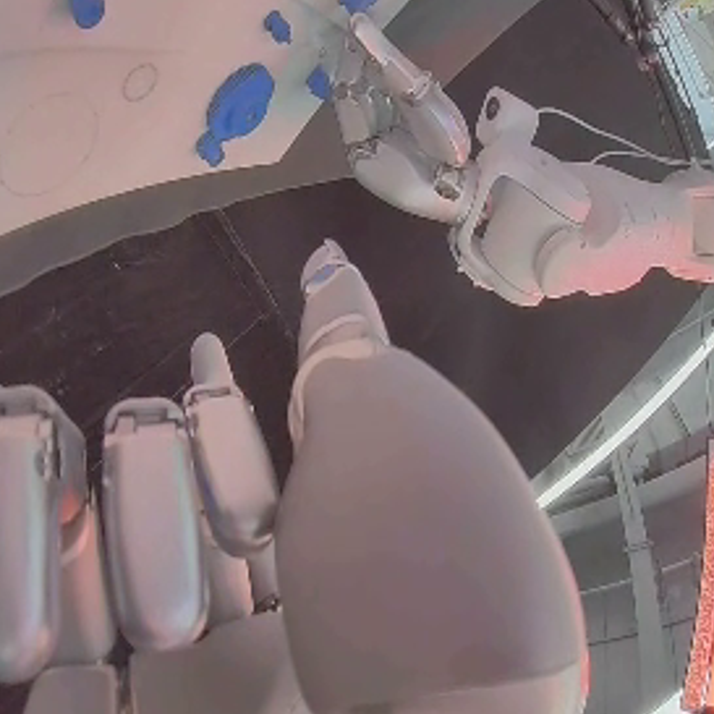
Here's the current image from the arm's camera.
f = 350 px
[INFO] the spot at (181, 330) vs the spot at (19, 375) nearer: The spot at (19, 375)
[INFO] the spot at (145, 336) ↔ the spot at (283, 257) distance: 41.2 cm
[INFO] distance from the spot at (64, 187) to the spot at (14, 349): 55.6 cm
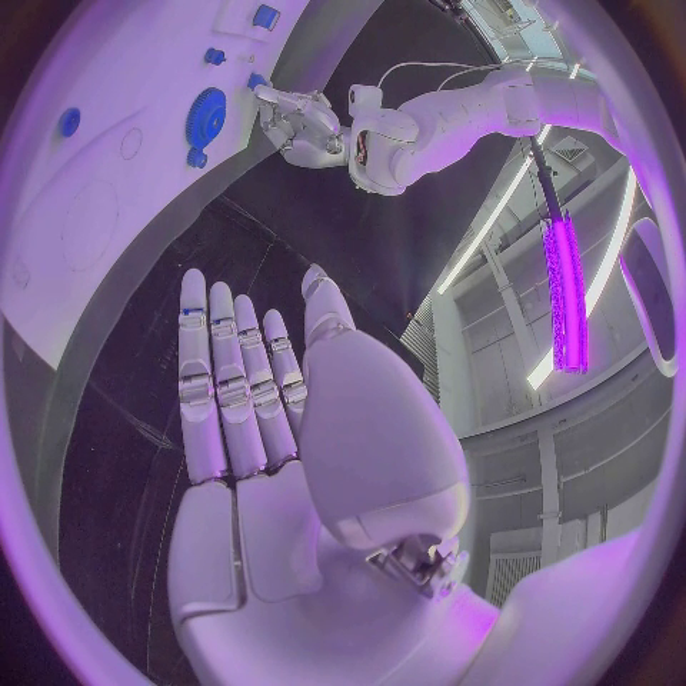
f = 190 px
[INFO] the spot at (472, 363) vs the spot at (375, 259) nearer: The spot at (375, 259)
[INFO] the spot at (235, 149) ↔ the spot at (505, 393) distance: 277.1 cm
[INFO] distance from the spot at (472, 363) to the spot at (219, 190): 280.9 cm
